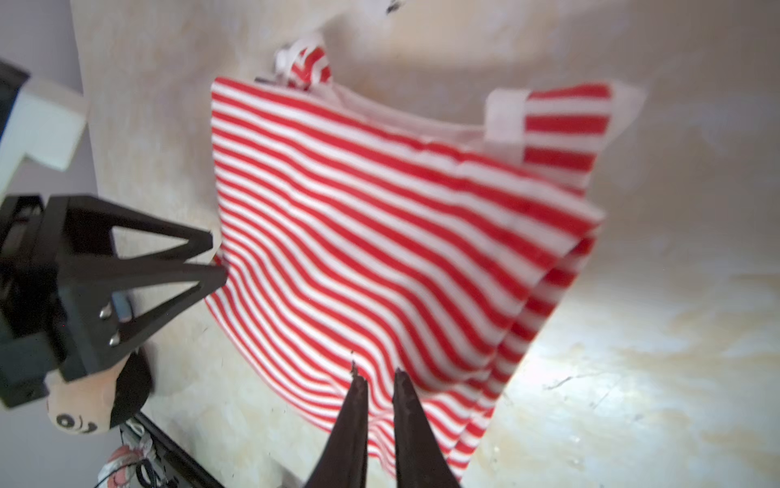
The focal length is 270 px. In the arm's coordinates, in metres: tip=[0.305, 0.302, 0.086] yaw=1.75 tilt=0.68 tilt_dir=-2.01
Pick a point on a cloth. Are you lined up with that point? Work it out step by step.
Cloth: at (410, 232)
Spot straight below the gripper: (448, 317)
Gap right in the image ≈ -0.012 m
Gap up in the image ≈ 0.046 m
Image right, in the arm's axes = (cos(yaw), sin(yaw)) = (cos(1.75), sin(1.75)) = (-0.178, 0.984)
Image up, in the arm's axes = (-sin(yaw), cos(yaw)) = (-0.984, -0.178)
Move = gap right · image right + gap up · image up = -0.012 · (-0.178, 0.984) + 0.046 · (-0.984, -0.178) = (-0.043, -0.020) m
New position = tip + move = (0.305, 0.302) + (-0.043, -0.020) = (0.262, 0.282) m
Distance to move = √((-0.043)² + (-0.020)²) = 0.047 m
Lined up (within 0.02 m)? 0.047 ≥ 0.02, so no
